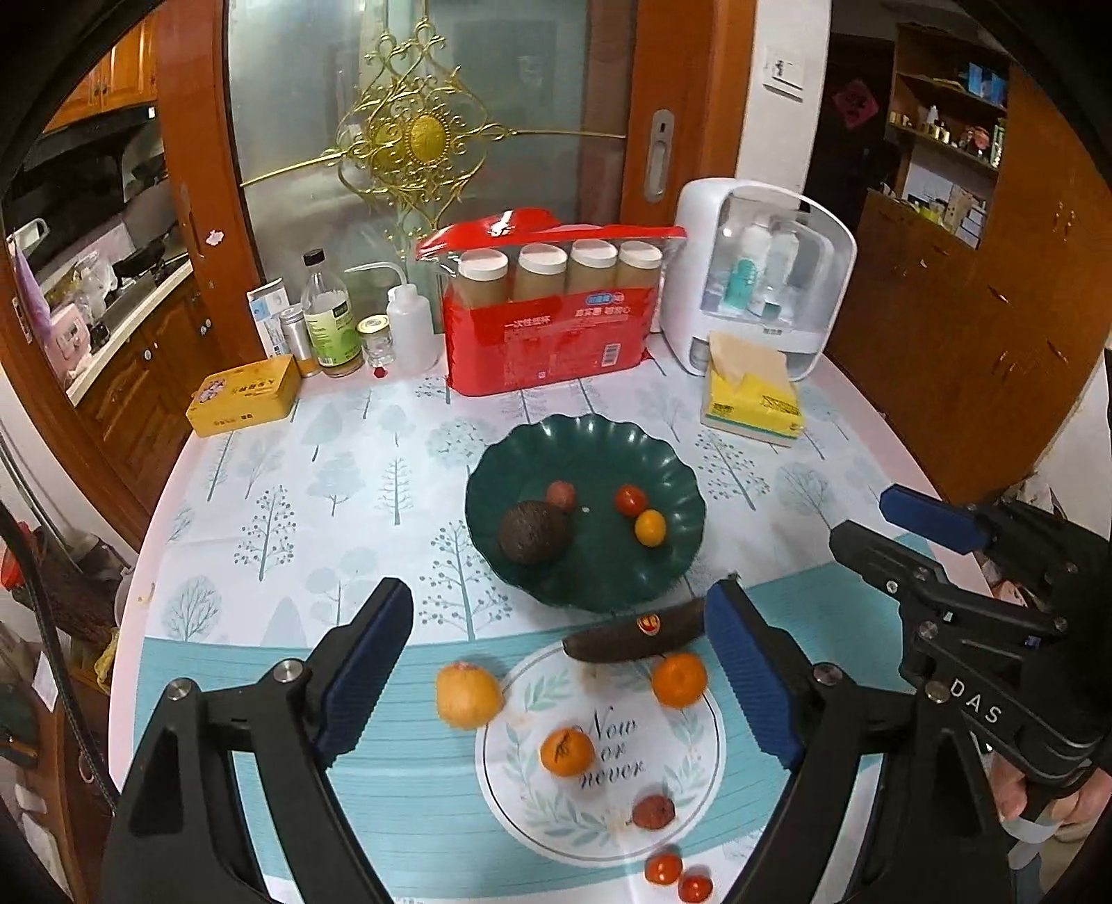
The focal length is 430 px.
**Question:** Width across the dark green plate, please.
**Answer:** Around 9.4in.

**Question:** Tell me how far it is between the yellow tin at (243, 392) and the cherry tomato at (631, 498).
**Answer:** Around 21.5in.

**Question:** Compute the depth of the small reddish fruit at (559, 494) in camera coordinates.
**Answer:** Around 16.1in.

**Question:** Which is the far one, the shrivelled red fruit at (653, 812) or the dark brown banana?
**Answer:** The dark brown banana.

**Question:** Tell me the distance between the yellow tissue pack at (753, 396) and the avocado at (533, 532).
**Answer:** Around 13.2in.

